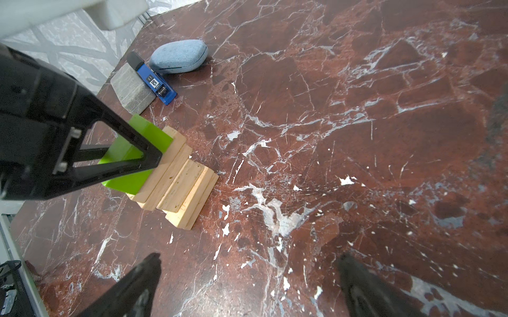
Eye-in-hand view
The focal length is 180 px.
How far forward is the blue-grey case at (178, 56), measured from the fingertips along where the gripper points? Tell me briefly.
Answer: 34.2 cm in the pointing direction.
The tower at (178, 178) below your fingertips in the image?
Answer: No.
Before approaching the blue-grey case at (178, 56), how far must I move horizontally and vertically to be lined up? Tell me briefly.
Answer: 13.0 cm left and 9.9 cm up, roughly.
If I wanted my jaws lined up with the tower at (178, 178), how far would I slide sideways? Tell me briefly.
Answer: Close to 7.4 cm left.
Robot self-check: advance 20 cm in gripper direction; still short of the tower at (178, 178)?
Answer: No.
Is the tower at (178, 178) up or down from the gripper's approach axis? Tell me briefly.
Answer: Go down.
